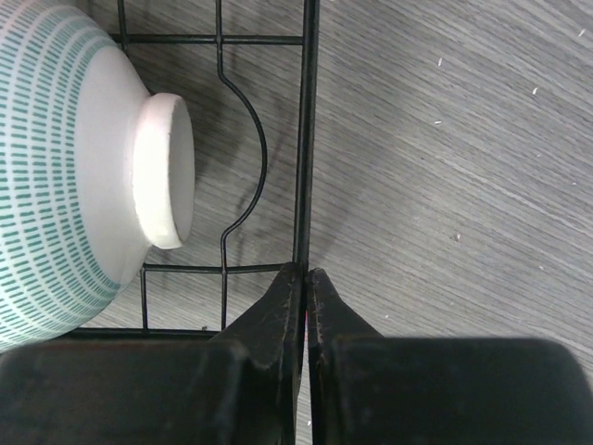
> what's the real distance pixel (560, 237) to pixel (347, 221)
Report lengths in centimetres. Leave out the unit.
10.1
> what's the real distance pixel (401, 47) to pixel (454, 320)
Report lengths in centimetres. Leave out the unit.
13.1
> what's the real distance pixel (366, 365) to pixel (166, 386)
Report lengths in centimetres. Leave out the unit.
1.6
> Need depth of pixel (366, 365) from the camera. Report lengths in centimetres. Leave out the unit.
3.3
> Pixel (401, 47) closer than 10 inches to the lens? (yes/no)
yes
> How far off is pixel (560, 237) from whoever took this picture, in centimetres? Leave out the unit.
18.3
